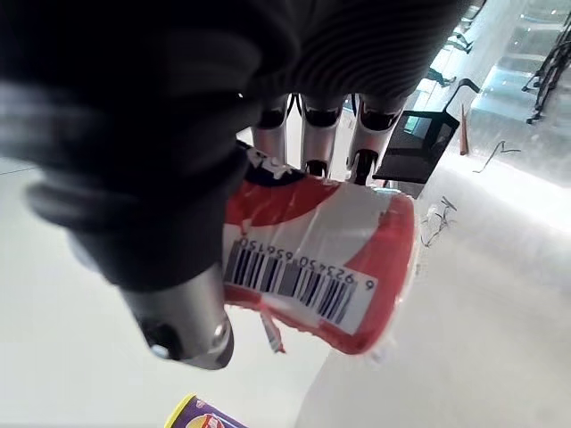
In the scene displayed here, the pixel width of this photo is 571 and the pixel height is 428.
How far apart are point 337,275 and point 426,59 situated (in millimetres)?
67

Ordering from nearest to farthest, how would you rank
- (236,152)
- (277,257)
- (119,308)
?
(236,152), (277,257), (119,308)

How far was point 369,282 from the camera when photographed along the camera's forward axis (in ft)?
0.28

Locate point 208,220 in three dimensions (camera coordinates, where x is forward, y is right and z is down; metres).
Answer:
(0.060, -0.016, 0.000)

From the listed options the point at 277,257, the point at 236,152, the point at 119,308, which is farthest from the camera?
the point at 119,308

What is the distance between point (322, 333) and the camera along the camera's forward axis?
92mm

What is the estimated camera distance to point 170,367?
0.79 m

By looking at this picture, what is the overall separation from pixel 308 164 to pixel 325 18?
0.10m

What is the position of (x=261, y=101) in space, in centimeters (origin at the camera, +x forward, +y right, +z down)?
(8.1, -0.5, -3.6)

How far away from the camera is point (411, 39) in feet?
0.22

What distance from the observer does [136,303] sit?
6.5 cm

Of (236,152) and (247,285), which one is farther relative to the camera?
(247,285)

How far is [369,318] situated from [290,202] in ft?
0.15

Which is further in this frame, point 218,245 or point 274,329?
point 274,329

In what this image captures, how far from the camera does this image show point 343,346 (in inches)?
3.55

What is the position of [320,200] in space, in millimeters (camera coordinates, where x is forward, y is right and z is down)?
(98, 15, -8)

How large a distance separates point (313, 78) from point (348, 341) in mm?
82

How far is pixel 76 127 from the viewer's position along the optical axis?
0.04 m

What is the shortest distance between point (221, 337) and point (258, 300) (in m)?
0.02

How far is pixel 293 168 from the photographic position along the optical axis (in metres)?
0.11

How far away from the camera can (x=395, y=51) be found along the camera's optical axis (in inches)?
2.78

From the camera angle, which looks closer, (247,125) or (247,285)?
(247,125)
